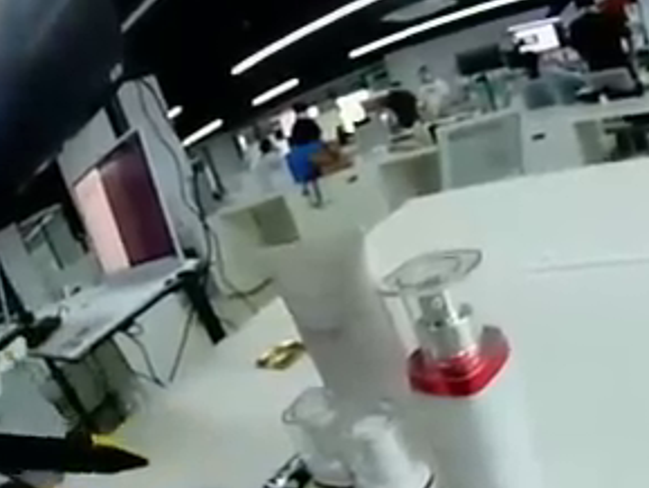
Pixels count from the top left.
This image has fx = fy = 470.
Is it the spot at (93, 14) or the spot at (207, 129) that's closer to the camera?
spot at (93, 14)

Please report the distance between the lens and the spot at (618, 138). Answer in inches. Digits only.
105.6

By how much does the camera's distance to the spot at (364, 64) exceed its distance to the spot at (32, 7) (inches)? Digits only.
179.9

Out of the spot at (234, 340) and the spot at (454, 349), which one is the farther away?
spot at (234, 340)

How far are the spot at (207, 129) and the spot at (32, 7) from each other (inches)? Digits only.
189.5

